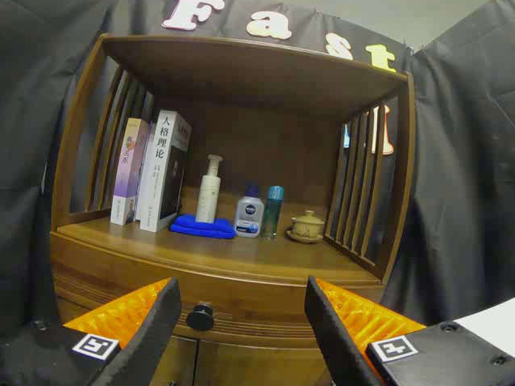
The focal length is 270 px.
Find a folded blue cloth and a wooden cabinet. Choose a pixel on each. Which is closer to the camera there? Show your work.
Folded blue cloth: at (203, 226), depth ≈ 53.5 cm
Wooden cabinet: at (229, 296), depth ≈ 32.8 cm
Compare the depths: 32.8 < 53.5
Answer: wooden cabinet
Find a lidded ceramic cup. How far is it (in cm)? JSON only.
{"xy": [307, 226], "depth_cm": 60.4}
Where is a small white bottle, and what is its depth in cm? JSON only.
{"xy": [249, 212], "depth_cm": 59.1}
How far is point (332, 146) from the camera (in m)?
0.721
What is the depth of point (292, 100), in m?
0.604
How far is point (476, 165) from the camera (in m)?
0.803
